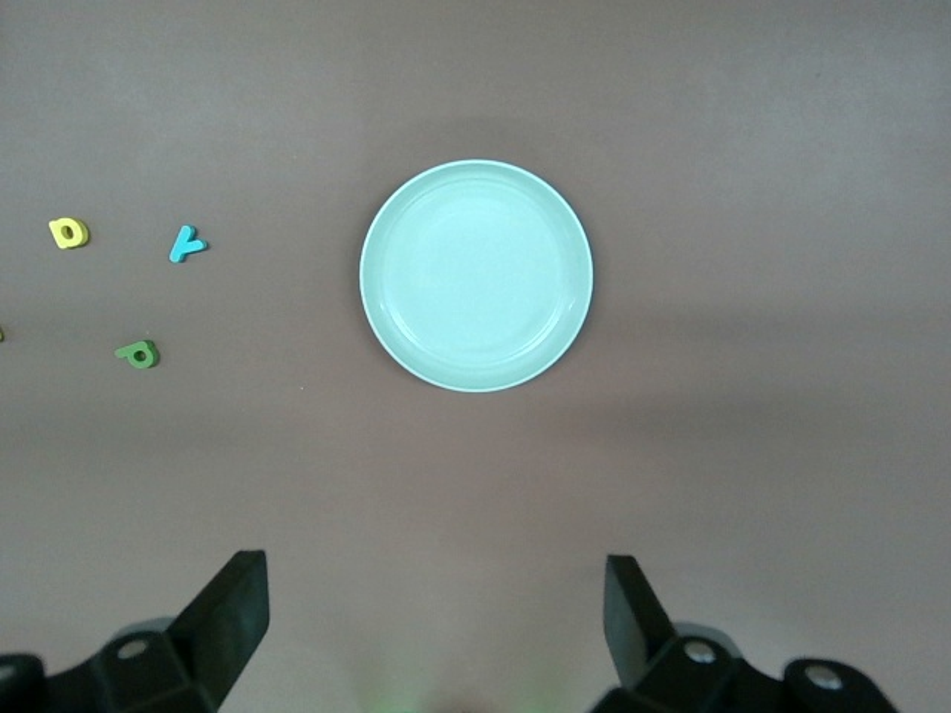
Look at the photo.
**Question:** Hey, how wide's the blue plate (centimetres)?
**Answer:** About 19.7cm, judging by the image.

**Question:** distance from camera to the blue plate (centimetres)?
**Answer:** Depth: 50.7cm.

